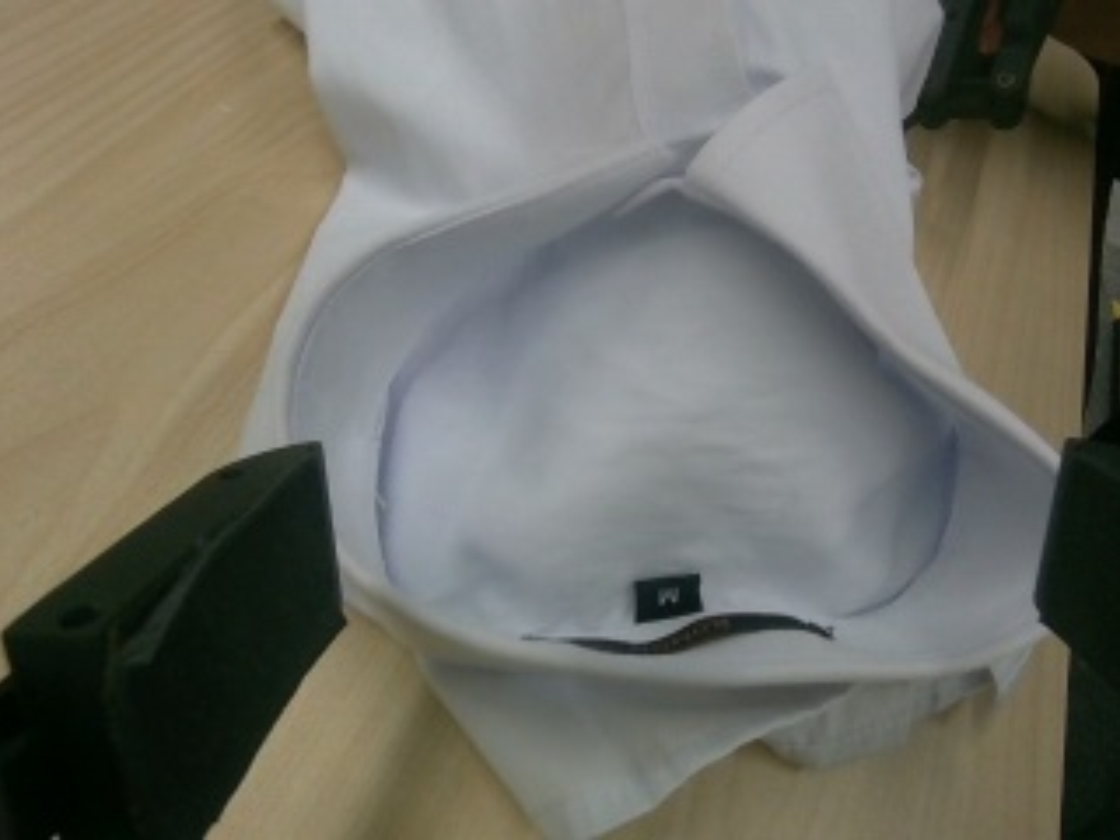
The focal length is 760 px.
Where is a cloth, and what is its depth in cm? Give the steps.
Pixel: (614, 372)
Edge pixels: (250, 418), (1016, 418)
Apparent size = 1016 - 250 = 766 px
Actual size ≈ 16.0 cm
Distance from the camera = focal length · actual size / apparent size = 760 · 16.0 / 766 = 15.9 cm
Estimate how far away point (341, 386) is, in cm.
15.5
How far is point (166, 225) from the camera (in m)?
0.196
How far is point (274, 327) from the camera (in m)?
0.190
